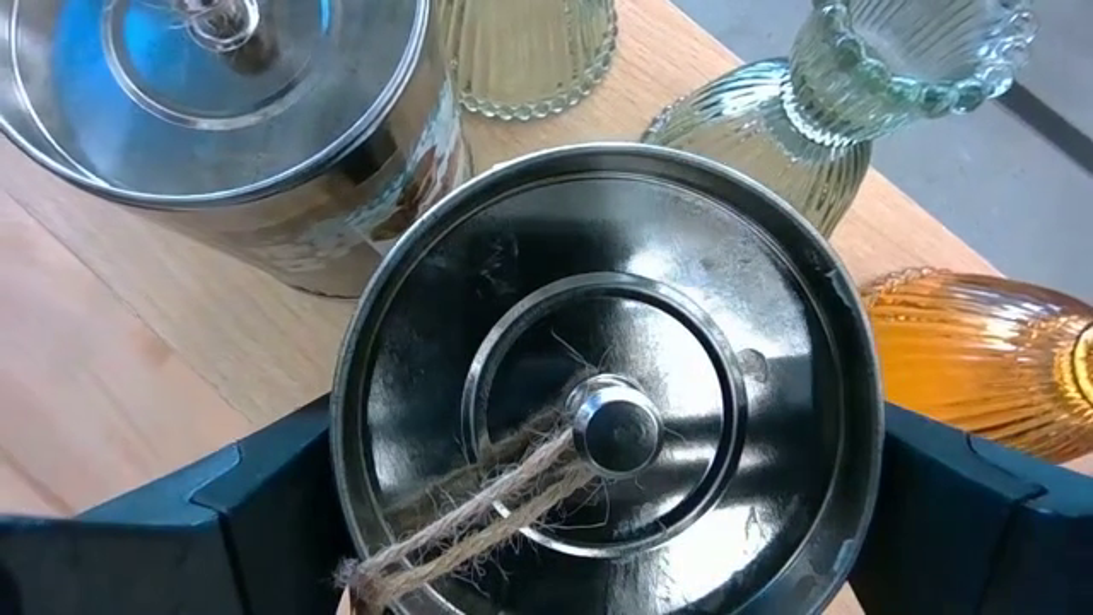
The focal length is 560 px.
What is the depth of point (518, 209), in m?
0.077
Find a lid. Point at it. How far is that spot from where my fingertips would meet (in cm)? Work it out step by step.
Where the fingertips would meet: at (597, 401), depth ≈ 10.9 cm
Lid: at (642, 291), depth ≈ 7.8 cm
Forward = object depth - fingertip depth = 7.8 - 10.9 = -3.1 cm
Right of the fingertips ≈ 0.3 cm
Down from the fingertips ≈ -2.1 cm
Distance = sqrt(forward^2 + right^2 + down^2) = sqrt((-3.1)^2 + 0.3^2 + (-2.1)^2) = 3.8 cm
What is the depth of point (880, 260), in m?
0.182
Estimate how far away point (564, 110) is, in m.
0.192
